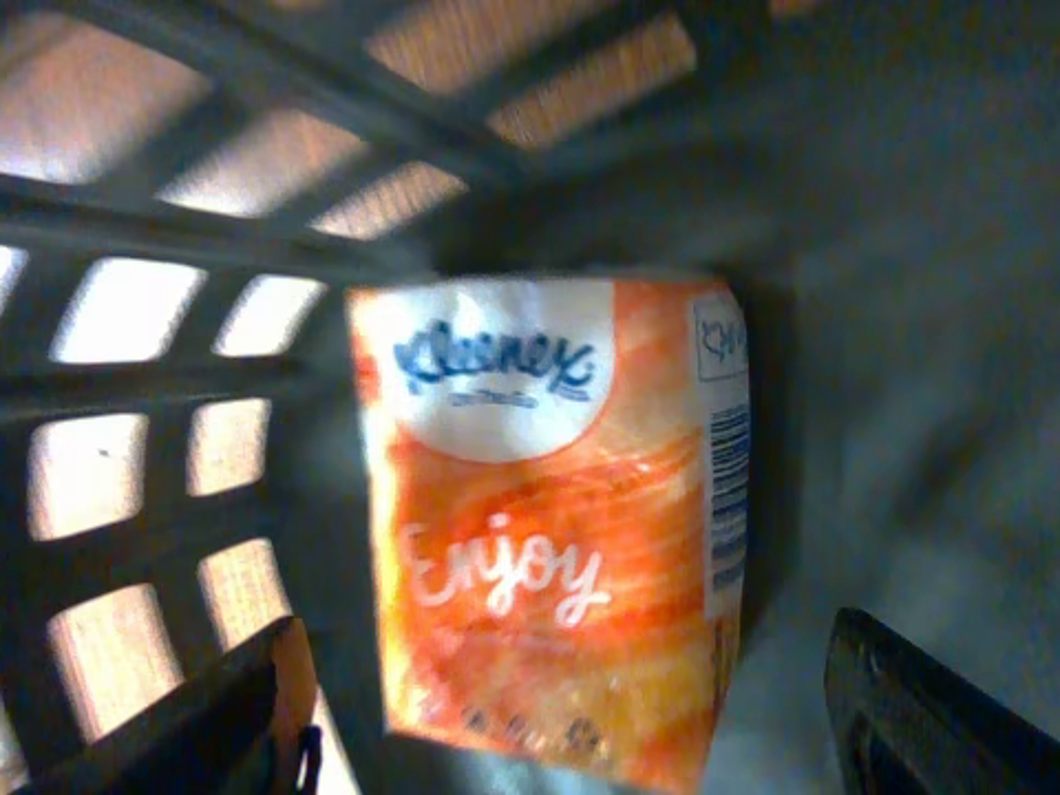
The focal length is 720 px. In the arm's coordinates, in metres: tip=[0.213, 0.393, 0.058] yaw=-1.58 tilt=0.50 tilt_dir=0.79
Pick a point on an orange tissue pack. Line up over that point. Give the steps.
Orange tissue pack: pixel (555, 387)
Where the gripper would land: (583, 634)
Error right in the image ≈ -0.003 m
Error up in the image ≈ 0.035 m
Image right, in the arm's axes = (cos(yaw), sin(yaw)) = (cos(-1.58), sin(-1.58)) = (-0.009, -1.000)
Image up, in the arm's axes = (-sin(yaw), cos(yaw)) = (1.000, -0.009)
Move = error right × image right + error up × image up = -0.003 × (-0.009, -1.000) + 0.035 × (1.000, -0.009) = (0.035, 0.003) m
Target = tip + move = (0.213, 0.393) + (0.035, 0.003) = (0.248, 0.396) m
Distance to move = √(0.035² + 0.003²) = 0.035 m
Lined up to begin with (within 0.02 m)? 0.035 ≥ 0.02, so no
